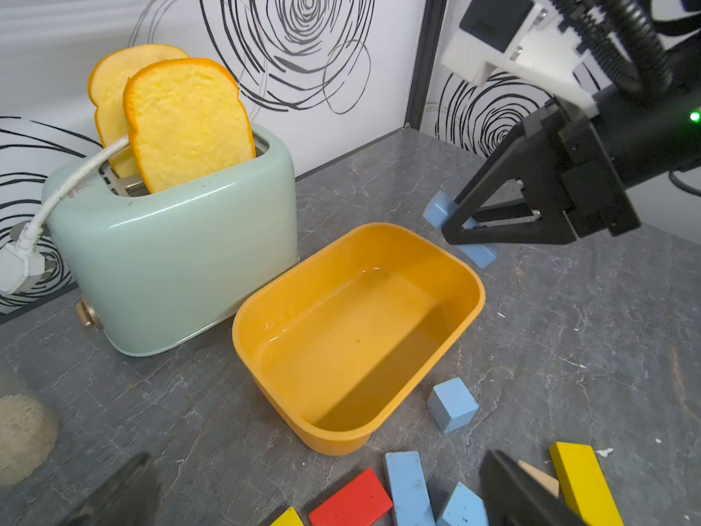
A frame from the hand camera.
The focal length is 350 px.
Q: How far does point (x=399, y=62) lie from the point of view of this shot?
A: ~73 cm
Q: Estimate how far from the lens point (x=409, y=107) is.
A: ~82 cm
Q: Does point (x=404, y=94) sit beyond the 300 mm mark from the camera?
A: yes
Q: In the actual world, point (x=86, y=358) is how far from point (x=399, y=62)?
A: ~73 cm
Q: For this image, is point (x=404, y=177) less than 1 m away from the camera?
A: yes
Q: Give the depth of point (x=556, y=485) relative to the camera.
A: ~28 cm
